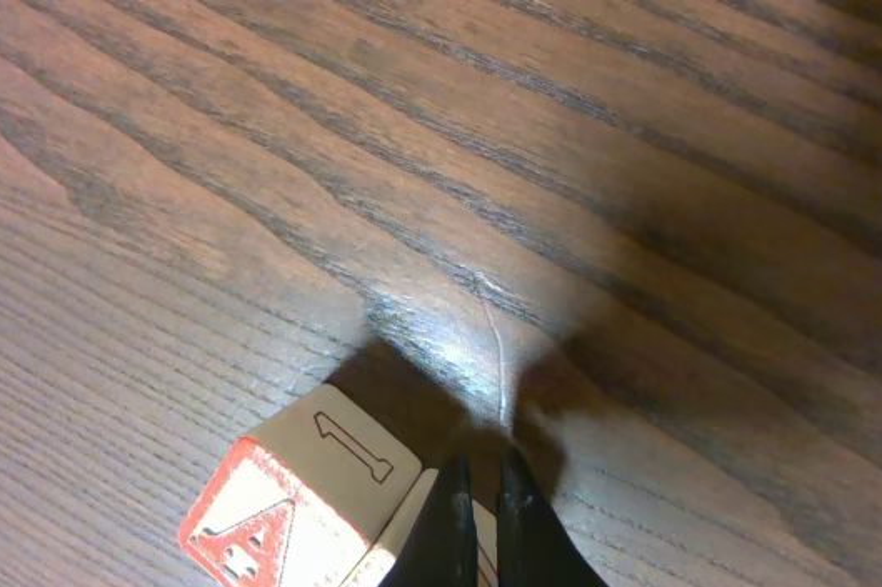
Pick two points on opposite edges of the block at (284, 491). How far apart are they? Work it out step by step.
Real size: about 2.9 cm
Opposite edges: (232, 447), (362, 556)
Size in pixels = sqrt((362 - 232)^2 + (556 - 447)^2) = 170 px
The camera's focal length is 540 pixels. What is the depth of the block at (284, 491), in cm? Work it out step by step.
Distance from the camera = focal length * real size / size in pixels = 540 * 2.9 / 170 = 9.2 cm
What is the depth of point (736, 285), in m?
0.10
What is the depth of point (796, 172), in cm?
9.4
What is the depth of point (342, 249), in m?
0.12
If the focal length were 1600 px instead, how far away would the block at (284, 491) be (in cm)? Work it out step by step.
Distance from the camera = focal length * real size / size in pixels = 1600 * 2.9 / 170 = 27.3 cm
